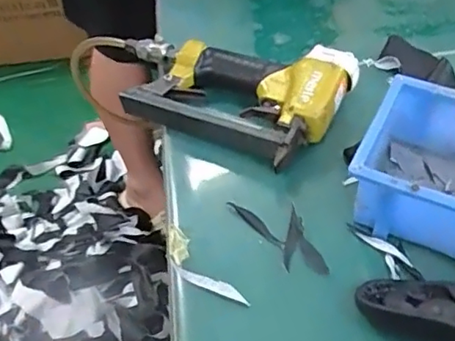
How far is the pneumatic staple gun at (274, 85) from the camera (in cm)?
55.4
